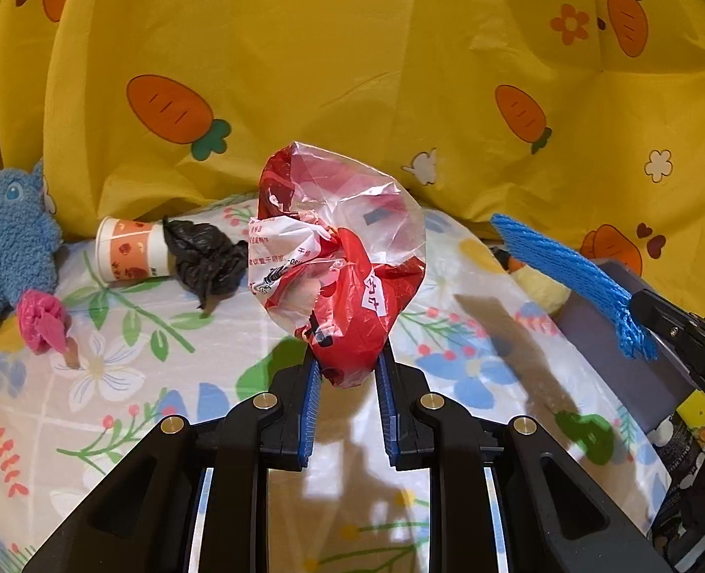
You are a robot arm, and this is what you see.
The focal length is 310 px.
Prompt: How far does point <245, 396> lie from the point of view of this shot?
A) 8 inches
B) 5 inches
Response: A

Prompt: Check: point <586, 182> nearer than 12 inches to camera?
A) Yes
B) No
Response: B

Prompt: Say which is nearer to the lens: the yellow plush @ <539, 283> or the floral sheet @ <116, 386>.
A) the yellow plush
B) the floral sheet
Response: B

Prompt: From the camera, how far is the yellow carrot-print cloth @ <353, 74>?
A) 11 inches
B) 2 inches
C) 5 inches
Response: A

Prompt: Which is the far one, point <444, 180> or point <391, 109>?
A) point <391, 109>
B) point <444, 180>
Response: B

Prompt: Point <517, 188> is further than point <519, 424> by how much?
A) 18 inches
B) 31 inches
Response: A

